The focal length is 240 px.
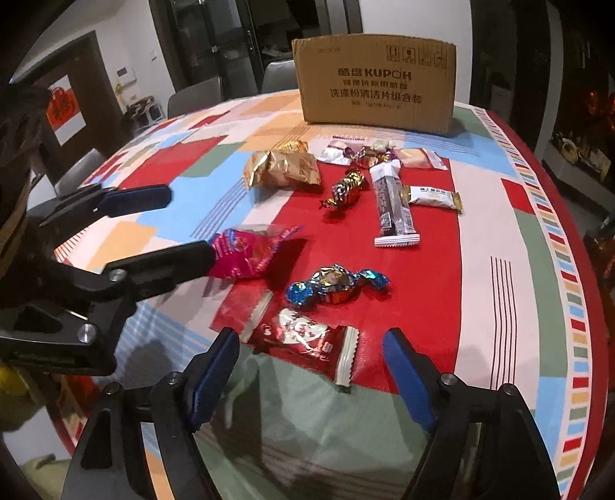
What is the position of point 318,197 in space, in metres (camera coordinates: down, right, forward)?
(-0.062, 0.007, 0.215)

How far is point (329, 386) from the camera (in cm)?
11.7

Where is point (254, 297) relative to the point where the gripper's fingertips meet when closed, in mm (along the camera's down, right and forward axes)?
(-14, -40, 30)

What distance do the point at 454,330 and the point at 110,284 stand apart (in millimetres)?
175

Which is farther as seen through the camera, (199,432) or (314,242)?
(314,242)

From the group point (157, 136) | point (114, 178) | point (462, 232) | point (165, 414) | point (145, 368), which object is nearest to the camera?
point (165, 414)

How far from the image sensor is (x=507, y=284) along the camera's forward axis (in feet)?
0.43

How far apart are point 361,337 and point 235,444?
9.8 cm

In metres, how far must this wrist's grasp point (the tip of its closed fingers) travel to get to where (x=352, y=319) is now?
0.03

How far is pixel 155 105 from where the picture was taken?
4.813 ft

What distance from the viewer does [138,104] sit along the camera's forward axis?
134.5 cm

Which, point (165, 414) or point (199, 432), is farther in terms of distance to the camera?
point (199, 432)

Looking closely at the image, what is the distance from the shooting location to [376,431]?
97mm

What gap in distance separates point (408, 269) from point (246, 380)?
0.13 metres

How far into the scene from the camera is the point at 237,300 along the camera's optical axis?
0.16 meters

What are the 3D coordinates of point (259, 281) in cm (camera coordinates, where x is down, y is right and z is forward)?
(1.2, -3.7, 16.7)

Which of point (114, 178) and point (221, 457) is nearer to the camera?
point (221, 457)

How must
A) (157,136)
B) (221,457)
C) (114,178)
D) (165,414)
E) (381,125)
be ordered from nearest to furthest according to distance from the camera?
1. (165,414)
2. (221,457)
3. (381,125)
4. (114,178)
5. (157,136)

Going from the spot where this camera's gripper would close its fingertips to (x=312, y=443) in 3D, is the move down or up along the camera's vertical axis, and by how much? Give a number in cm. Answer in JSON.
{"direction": "down", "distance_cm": 5.7}

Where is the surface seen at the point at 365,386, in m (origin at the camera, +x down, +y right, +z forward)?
(0.066, 0.029, 0.114)

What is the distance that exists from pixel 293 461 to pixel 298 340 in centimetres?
6.9

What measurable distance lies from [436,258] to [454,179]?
12.1cm

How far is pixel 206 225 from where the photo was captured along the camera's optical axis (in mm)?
217

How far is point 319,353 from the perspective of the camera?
112mm

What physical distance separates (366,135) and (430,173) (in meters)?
0.12

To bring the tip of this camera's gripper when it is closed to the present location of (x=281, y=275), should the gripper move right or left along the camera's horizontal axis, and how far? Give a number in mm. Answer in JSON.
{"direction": "left", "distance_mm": 22}

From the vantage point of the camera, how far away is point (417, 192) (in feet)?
0.63
